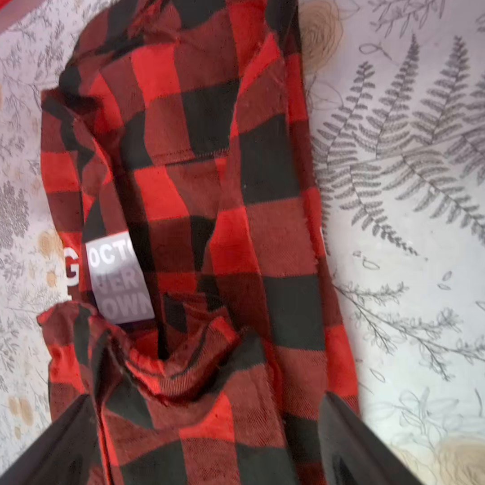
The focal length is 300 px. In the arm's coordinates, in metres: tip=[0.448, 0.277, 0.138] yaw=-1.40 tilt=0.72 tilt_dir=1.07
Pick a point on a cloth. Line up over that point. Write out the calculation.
Cloth: pixel (177, 139)
Where the gripper would land: (294, 330)
Gap right in the picture ~ -0.080 m
Gap up in the picture ~ 0.110 m
Picture right, in the arm's axes = (cos(yaw), sin(yaw)) = (cos(-1.40), sin(-1.40)) = (0.170, -0.985)
Picture up, in the arm's axes = (-sin(yaw), cos(yaw)) = (0.985, 0.170)
Move = gap right * picture right + gap up * picture up = -0.080 * (0.170, -0.985) + 0.110 * (0.985, 0.170) = (0.095, 0.098) m
Target = tip + move = (0.448, 0.277) + (0.095, 0.098) = (0.543, 0.375) m
Distance to move = sqrt(0.095**2 + 0.098**2) = 0.136 m
Lined up already (within 0.02 m)? 0.136 >= 0.02, so no
